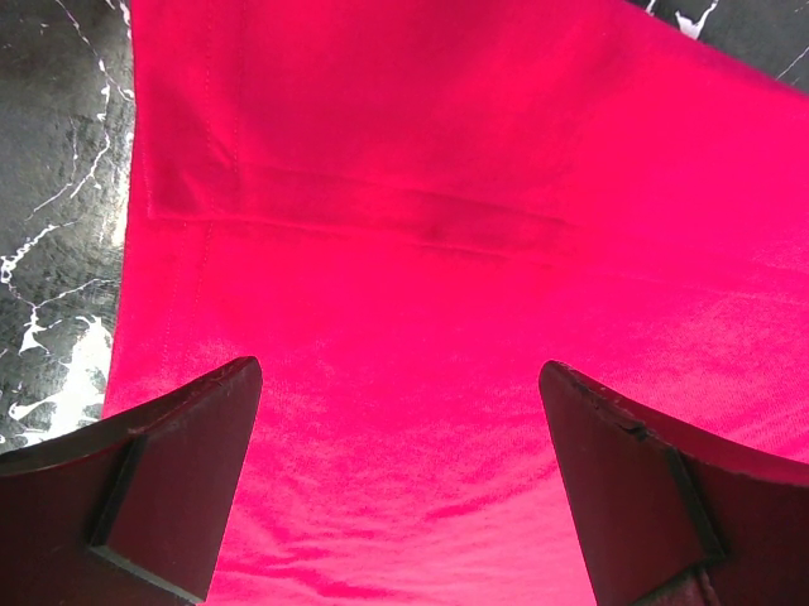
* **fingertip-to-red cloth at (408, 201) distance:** 2 in
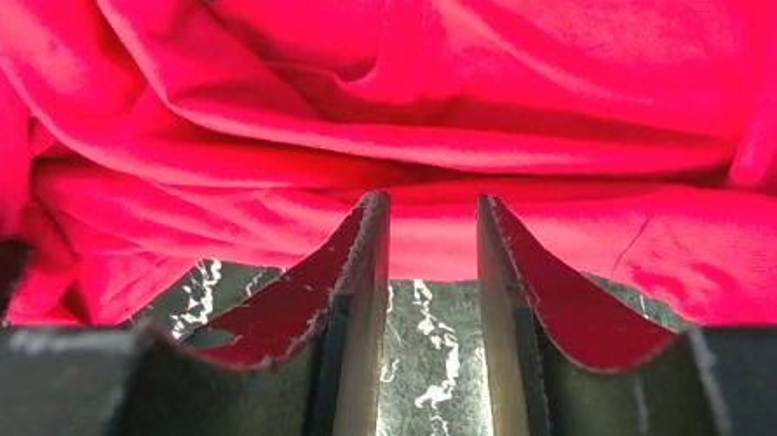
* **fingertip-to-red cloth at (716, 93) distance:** 5 in
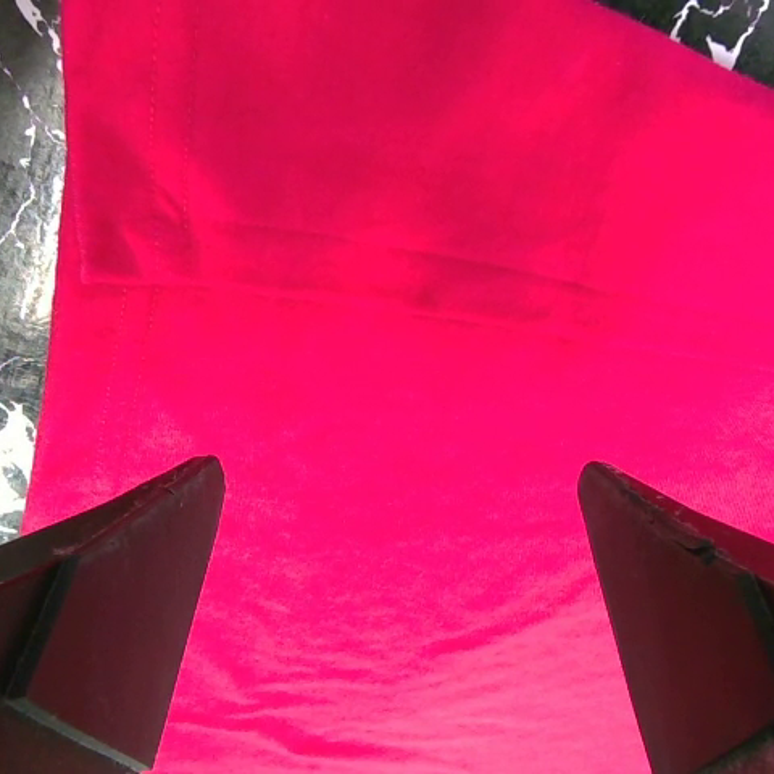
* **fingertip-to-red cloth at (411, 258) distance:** 2 in
